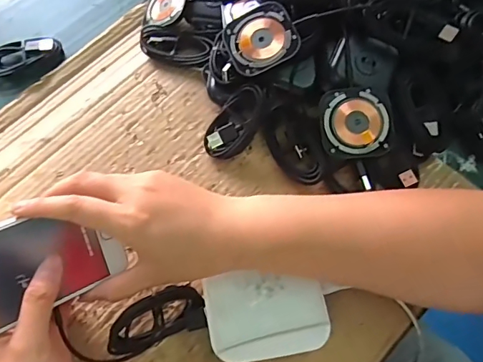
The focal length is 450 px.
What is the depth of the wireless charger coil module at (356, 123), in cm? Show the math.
Endpoints: (320, 125), (392, 125)
True size: about 6.2 cm
Size in pixels = 392 - 320 = 72 px
Depth = focal length * true size / size in pixels = 450 * 6.2 / 72 = 38.8 cm
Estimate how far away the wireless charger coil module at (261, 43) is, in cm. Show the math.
Endpoints: (229, 59), (293, 26)
True size: about 6.3 cm
Size in pixels = sqrt((293 - 229)^2 + (59 - 26)^2) = 72 px
Depth = focal length * true size / size in pixels = 450 * 6.3 / 72 = 39.4 cm
